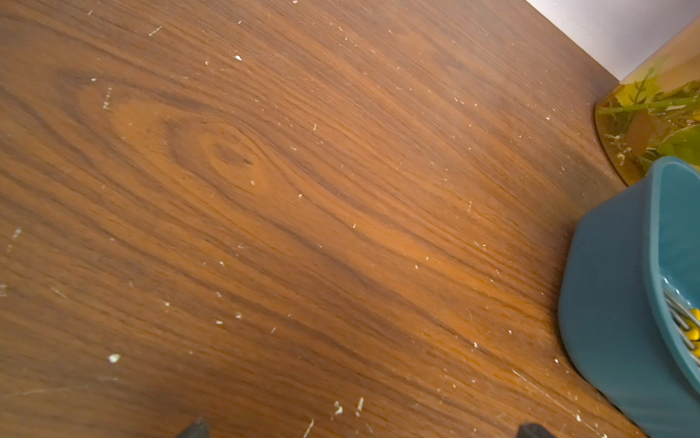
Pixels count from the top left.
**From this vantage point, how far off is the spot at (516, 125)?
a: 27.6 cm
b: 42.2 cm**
a

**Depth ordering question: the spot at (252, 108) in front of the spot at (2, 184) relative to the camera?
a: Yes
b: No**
b

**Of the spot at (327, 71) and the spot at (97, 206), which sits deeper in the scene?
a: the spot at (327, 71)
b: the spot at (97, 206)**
a

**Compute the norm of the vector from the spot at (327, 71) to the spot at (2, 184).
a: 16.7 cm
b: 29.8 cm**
a

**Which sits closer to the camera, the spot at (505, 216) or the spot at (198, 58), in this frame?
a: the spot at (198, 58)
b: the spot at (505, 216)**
a

